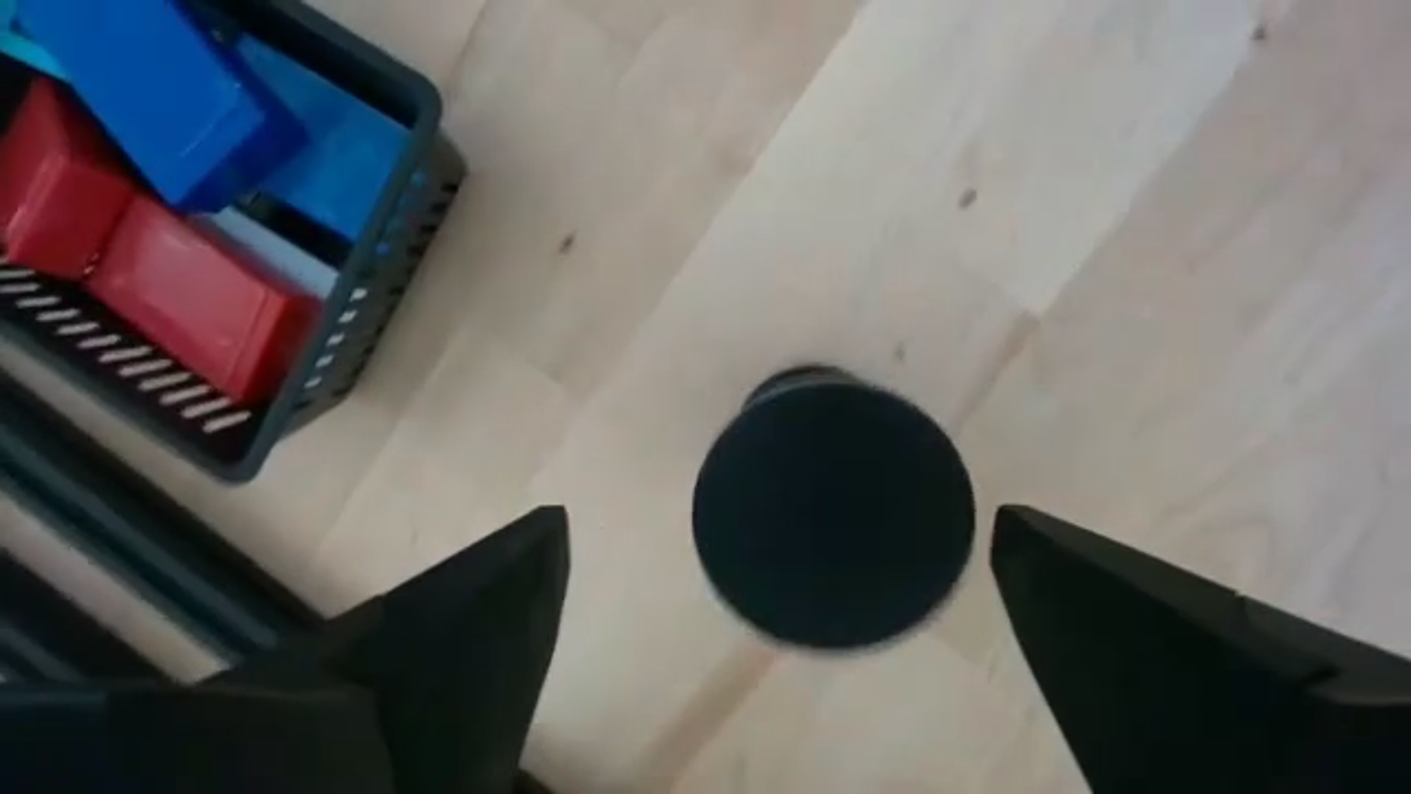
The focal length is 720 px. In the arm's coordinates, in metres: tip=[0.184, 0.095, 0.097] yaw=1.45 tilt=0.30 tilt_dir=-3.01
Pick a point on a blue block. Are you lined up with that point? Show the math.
Blue block: at (192, 117)
Going straight down, the gripper lands at: (777, 521)
Offset right in the image ≈ -0.143 m
Offset up in the image ≈ 0.086 m
Image right, in the arm's axes = (cos(yaw), sin(yaw)) = (cos(1.45), sin(1.45)) = (0.121, 0.993)
Image up, in the arm's axes = (-sin(yaw), cos(yaw)) = (-0.993, 0.121)
Move = offset right × image right + offset up × image up = -0.143 × (0.121, 0.993) + 0.086 × (-0.993, 0.121) = (-0.103, -0.132) m
Goal = tip + move = (0.184, 0.095) + (-0.103, -0.132) = (0.081, -0.037) m
Length of the move = √((-0.103)² + (-0.132)²) = 0.167 m
Lined up (within 0.02 m)? 0.167 ≥ 0.02, so no
